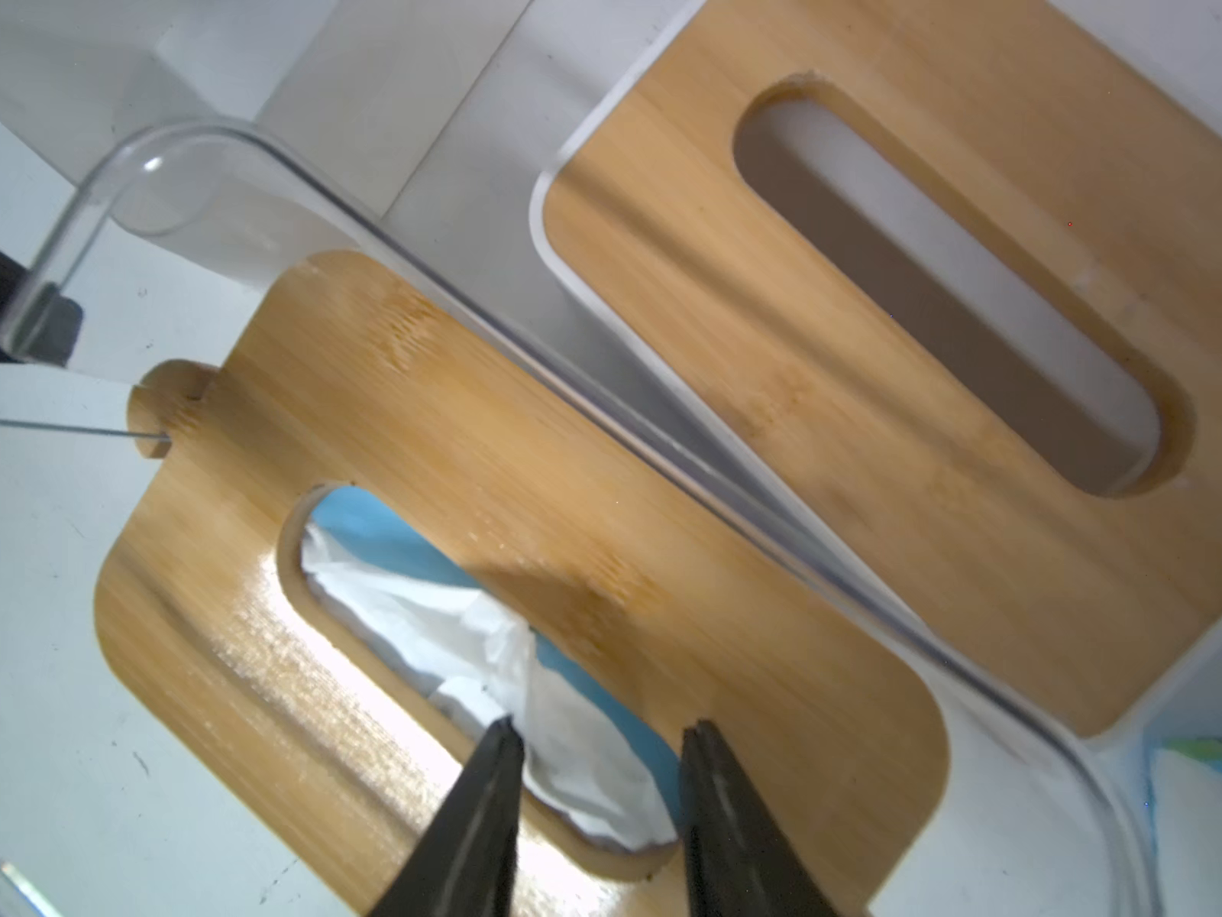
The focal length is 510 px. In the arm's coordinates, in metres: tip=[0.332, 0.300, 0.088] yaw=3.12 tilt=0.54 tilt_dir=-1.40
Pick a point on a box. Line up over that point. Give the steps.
Box: at (410, 414)
Going straight down, the gripper lands at: (595, 742)
Error right in the picture: about -0.040 m
Error up in the picture: about 0.059 m
Picture right, in the arm's axes = (cos(yaw), sin(yaw)) = (cos(3.12), sin(3.12)) = (-1.000, 0.022)
Picture up, in the arm's axes = (-sin(yaw), cos(yaw)) = (-0.022, -1.000)
Move = error right * picture right + error up * picture up = -0.040 * (-1.000, 0.022) + 0.059 * (-0.022, -1.000) = (0.039, -0.060) m
New position = tip + move = (0.332, 0.300) + (0.039, -0.060) = (0.371, 0.240) m
Length of the move = sqrt(0.039^2 + (-0.060)^2) = 0.072 m
Lined up before the move (within 0.02 m)? 0.072 >= 0.02, so no
